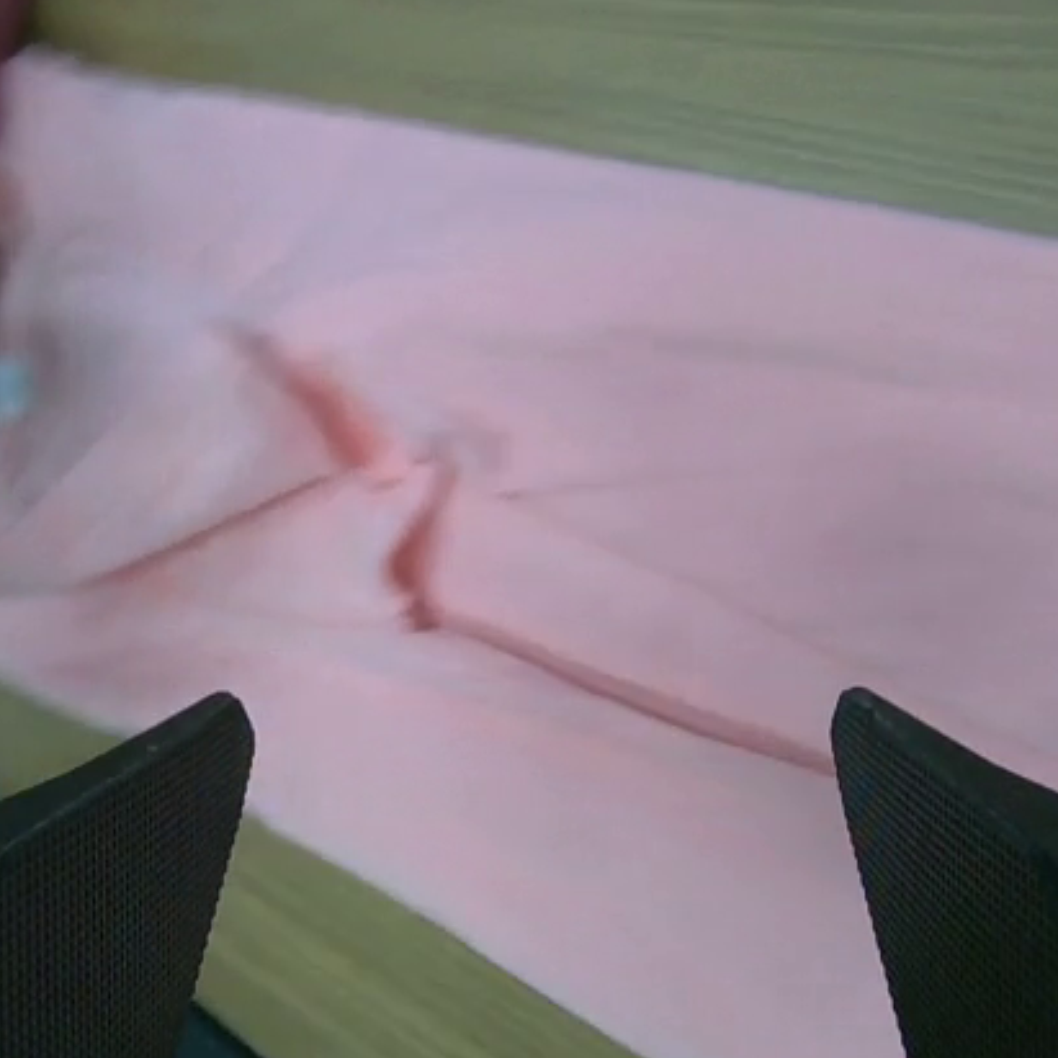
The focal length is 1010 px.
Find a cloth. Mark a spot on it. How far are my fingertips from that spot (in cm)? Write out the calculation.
Where the fingertips would meet: at (534, 710), depth ≈ 14.9 cm
Cloth: at (536, 469), depth ≈ 30.0 cm
Ahead = object depth - fingertip depth = 30.0 - 14.9 = 15.1 cm
Right of the fingertips ≈ -0.6 cm
Down from the fingertips ≈ -5.1 cm
Distance = √(ahead² + right² + down²) = √(15.1² + (-0.6)² + (-5.1)²) = 15.9 cm
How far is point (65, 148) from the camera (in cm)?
39.6
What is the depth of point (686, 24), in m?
0.269
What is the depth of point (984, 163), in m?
0.233
